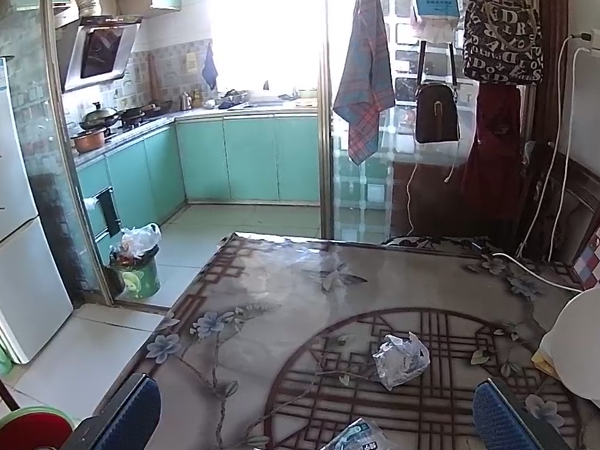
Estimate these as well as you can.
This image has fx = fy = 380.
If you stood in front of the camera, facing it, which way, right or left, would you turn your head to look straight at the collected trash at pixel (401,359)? left
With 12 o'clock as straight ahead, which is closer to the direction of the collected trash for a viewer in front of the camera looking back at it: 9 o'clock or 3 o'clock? 9 o'clock
